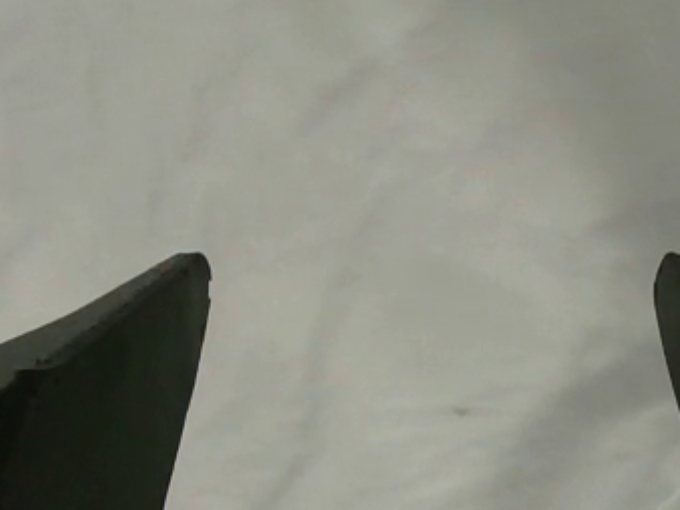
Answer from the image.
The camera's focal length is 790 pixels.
Q1. From the wrist camera view, how far is the white cloth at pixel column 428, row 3 from the fingertips? Use centimeters. Tell me briefly.
A1. approx 9.9 cm

